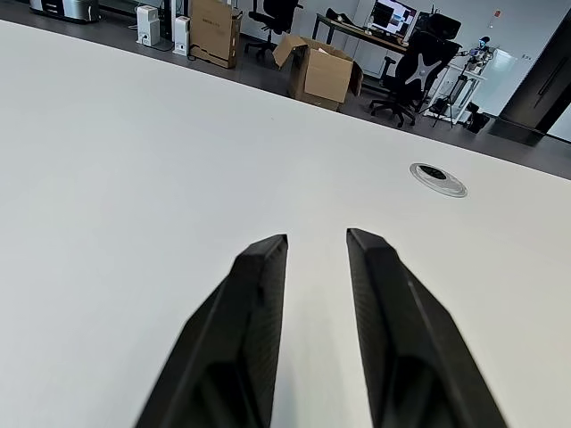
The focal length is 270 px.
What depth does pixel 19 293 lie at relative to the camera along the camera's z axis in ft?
0.414

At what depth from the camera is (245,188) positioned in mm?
255

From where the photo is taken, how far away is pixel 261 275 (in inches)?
2.76

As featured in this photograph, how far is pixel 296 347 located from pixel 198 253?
87 millimetres

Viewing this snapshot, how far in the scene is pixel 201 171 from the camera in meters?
0.254

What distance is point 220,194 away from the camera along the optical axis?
23.7 centimetres

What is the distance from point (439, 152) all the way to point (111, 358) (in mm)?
505

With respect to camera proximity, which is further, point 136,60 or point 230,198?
point 136,60

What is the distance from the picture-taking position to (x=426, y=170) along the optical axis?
387 mm

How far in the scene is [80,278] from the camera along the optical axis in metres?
0.142

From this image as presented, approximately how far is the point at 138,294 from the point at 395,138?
1.518ft

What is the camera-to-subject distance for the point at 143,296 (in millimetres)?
143

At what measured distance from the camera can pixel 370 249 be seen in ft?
0.248

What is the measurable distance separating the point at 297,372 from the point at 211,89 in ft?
1.336

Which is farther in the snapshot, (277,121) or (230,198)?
(277,121)

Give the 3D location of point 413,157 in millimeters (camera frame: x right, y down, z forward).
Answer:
(190, -113, 429)

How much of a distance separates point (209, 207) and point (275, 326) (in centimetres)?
16.0

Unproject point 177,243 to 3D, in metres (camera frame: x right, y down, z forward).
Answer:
(-0.077, 0.010, 0.179)

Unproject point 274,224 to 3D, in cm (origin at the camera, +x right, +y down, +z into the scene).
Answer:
(-1.6, -0.3, 22.5)

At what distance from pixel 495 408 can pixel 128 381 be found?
0.126 metres
